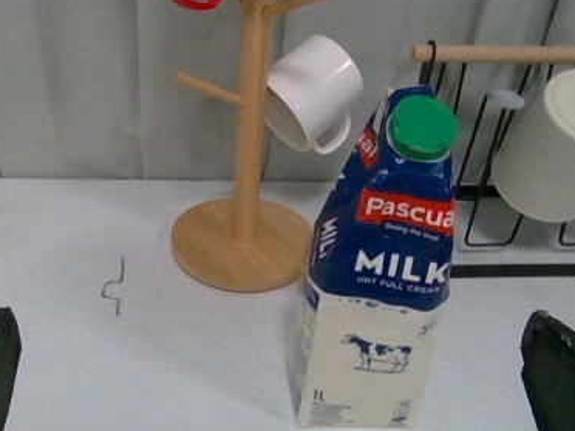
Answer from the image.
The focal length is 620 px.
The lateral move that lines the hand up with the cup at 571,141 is 0.25 m right.
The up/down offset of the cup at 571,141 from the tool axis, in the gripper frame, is 0.11 m down.
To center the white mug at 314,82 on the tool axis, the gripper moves 0.08 m right and 0.10 m down.
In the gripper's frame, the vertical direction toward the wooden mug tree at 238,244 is down.
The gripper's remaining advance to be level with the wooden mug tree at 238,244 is 0.35 m.
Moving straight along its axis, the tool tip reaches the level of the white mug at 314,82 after 0.37 m.
